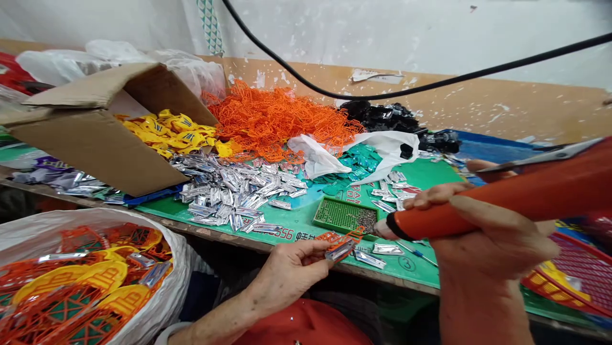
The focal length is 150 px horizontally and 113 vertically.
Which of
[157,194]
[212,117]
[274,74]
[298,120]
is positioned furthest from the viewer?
[274,74]

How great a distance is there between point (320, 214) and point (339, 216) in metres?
0.045

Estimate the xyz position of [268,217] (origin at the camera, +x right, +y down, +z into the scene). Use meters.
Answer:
(-0.073, 0.134, 0.360)

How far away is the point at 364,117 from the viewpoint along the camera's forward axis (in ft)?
2.163

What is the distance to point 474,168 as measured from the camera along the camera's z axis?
0.449 feet

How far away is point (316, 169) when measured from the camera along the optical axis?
1.549 feet

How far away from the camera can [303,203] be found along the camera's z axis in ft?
1.287

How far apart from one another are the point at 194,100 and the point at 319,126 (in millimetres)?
414

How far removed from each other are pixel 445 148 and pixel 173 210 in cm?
102.4

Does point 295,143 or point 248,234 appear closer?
point 248,234

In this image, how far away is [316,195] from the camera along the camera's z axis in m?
0.420

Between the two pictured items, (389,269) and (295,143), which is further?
(295,143)

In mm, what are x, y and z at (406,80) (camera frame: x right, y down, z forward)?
(459, -536, 648)

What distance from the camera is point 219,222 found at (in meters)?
0.331

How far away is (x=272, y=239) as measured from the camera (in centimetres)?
31.2

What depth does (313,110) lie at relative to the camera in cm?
59.0

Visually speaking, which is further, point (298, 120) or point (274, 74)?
point (274, 74)

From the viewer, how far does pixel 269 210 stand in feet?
1.227

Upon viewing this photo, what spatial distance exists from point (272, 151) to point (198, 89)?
1.219 ft

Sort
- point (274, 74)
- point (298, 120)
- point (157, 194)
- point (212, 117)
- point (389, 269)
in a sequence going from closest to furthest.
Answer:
point (389, 269) → point (157, 194) → point (212, 117) → point (298, 120) → point (274, 74)

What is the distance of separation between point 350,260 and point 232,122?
663mm

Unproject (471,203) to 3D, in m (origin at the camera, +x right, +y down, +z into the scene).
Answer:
(0.127, 0.028, 0.112)

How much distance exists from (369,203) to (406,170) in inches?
11.13
